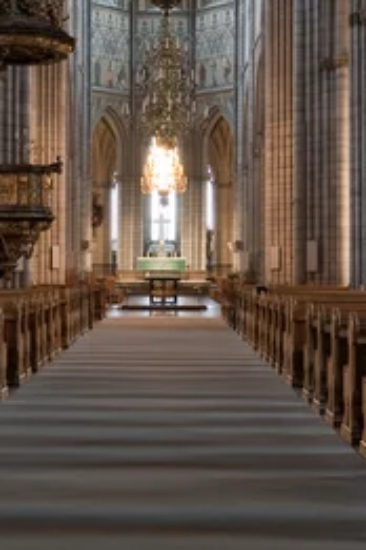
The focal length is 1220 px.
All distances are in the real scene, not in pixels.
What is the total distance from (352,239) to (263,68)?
15557mm

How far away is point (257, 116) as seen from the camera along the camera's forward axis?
40.7m

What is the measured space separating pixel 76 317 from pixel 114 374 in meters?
7.20

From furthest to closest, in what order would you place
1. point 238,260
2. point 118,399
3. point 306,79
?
point 238,260 > point 306,79 > point 118,399

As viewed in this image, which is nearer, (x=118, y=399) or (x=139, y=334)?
(x=118, y=399)

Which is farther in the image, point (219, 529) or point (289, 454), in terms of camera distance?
point (289, 454)

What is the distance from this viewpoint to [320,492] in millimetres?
7147

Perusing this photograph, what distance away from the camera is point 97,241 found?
54.5 metres

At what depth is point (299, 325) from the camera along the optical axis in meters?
13.3

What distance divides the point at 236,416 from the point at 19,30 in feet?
38.0

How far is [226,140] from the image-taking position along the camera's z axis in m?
55.9

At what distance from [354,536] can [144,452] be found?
263 centimetres

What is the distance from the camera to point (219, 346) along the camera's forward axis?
1955 cm

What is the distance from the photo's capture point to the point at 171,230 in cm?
5425

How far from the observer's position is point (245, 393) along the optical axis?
12.5 meters

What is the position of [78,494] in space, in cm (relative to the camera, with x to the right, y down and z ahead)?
(-59, 124, 690)

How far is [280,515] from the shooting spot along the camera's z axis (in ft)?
21.2

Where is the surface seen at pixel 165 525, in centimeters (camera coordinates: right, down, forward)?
(-9, 126, 614)

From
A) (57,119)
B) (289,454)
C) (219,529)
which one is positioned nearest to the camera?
(219,529)

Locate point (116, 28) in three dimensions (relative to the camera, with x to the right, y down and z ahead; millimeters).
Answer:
(-2904, -10789, 53111)

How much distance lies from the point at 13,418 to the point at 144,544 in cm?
465

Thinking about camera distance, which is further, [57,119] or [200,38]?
[200,38]

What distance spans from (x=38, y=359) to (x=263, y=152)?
23.7m
